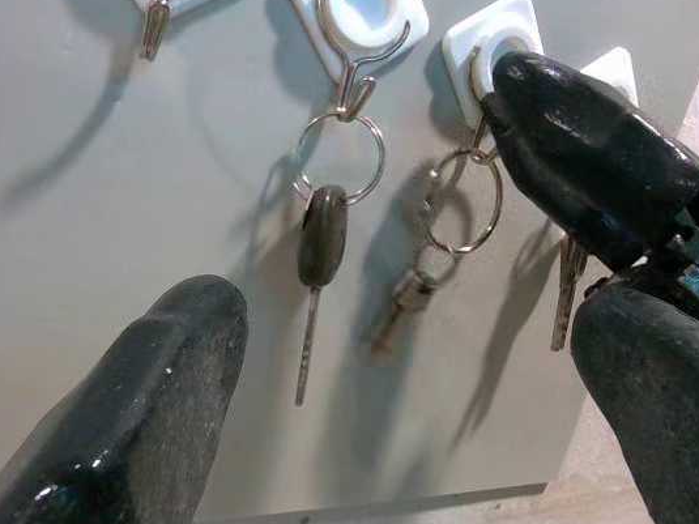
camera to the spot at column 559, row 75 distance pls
15.5 centimetres
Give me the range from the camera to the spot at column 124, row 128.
15.8 centimetres
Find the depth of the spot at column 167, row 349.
7.0 centimetres
